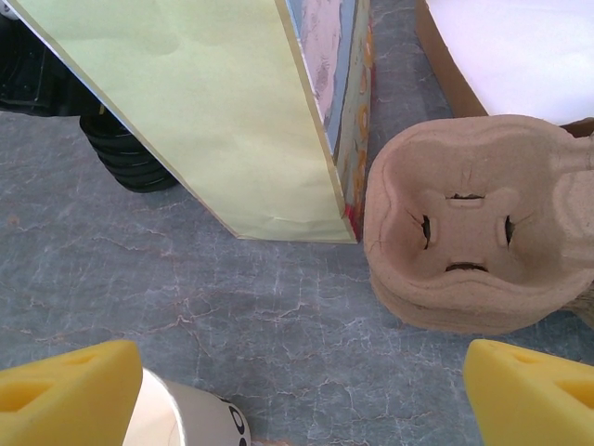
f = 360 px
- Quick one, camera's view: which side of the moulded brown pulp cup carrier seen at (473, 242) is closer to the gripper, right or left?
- Left
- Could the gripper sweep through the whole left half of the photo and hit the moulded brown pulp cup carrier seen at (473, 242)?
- No
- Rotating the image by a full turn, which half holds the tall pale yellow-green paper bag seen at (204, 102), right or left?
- Left
